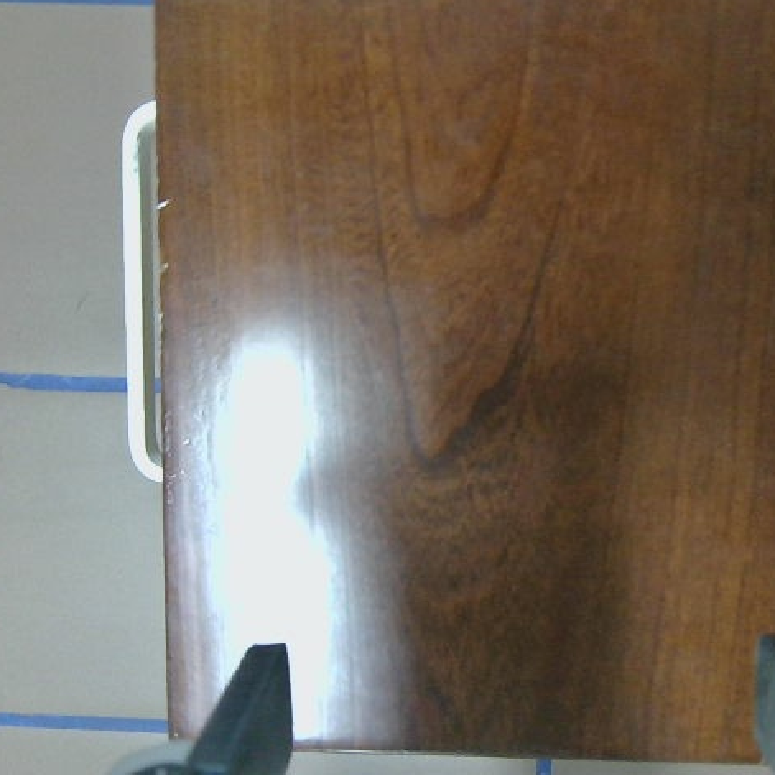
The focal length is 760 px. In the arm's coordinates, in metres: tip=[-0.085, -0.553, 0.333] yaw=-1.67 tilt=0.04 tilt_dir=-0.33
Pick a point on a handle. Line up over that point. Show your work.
Handle: pixel (137, 140)
Where the gripper would land: (491, 508)
Gap right in the image ≈ -0.146 m
Gap up in the image ≈ 0.149 m
Image right, in the arm's axes = (cos(yaw), sin(yaw)) = (cos(-1.67), sin(-1.67)) = (-0.099, -0.995)
Image up, in the arm's axes = (-sin(yaw), cos(yaw)) = (0.995, -0.099)
Move = gap right × image right + gap up × image up = -0.146 × (-0.099, -0.995) + 0.149 × (0.995, -0.099) = (0.163, 0.131) m
Goal = tip + move = (-0.085, -0.553) + (0.163, 0.131) = (0.078, -0.422) m
Distance to move = √(0.163² + 0.131²) = 0.209 m
Lined up already (within 0.02 m)? 0.209 ≥ 0.02, so no
